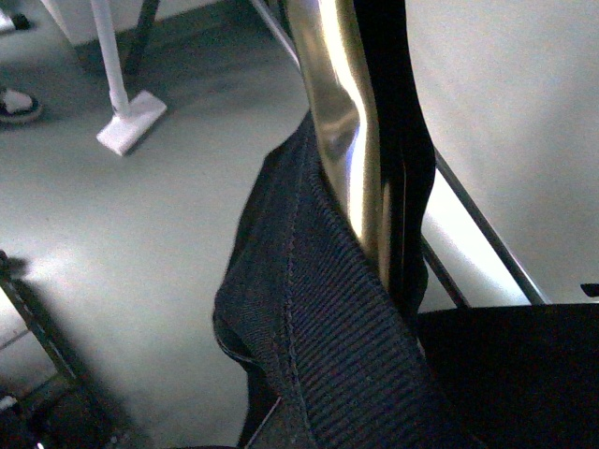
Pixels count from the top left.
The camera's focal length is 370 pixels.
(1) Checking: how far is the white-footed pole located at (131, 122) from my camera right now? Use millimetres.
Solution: 1186
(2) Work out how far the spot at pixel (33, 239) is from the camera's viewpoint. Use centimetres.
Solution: 102.6
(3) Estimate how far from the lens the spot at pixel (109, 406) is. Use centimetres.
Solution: 95.0
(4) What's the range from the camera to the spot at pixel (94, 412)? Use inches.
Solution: 36.1
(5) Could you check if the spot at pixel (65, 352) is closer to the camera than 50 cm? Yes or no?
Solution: no
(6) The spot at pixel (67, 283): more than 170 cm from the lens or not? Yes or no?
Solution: no
